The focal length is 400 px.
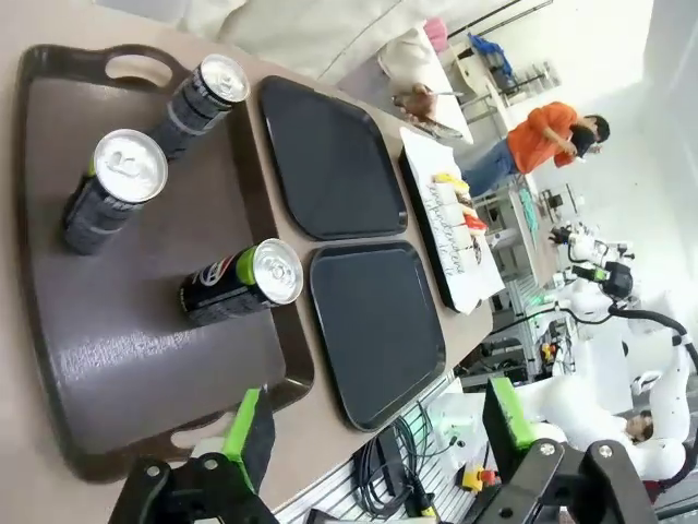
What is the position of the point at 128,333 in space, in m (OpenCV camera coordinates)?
(-0.188, 0.056, 0.298)

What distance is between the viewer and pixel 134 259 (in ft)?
1.052

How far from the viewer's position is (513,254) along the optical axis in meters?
2.493

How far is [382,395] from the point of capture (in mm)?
562

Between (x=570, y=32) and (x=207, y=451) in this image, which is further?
(x=570, y=32)

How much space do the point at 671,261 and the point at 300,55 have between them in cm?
416.0

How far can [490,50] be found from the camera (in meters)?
3.560

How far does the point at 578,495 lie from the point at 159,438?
320 millimetres

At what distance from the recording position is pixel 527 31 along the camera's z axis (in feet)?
11.643

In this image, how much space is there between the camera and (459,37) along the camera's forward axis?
3.627 metres

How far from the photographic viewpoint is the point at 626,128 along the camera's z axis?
315.8cm

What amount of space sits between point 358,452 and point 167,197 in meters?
0.570

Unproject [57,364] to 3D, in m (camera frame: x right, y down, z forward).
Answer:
(-0.225, 0.074, 0.241)

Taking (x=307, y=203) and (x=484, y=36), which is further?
(x=484, y=36)

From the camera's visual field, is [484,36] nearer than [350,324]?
No

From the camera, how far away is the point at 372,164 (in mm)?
719

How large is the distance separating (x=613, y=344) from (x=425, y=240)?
7.733 feet

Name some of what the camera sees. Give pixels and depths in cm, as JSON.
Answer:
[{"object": "drinks", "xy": [241, 284], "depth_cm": 28.7}]
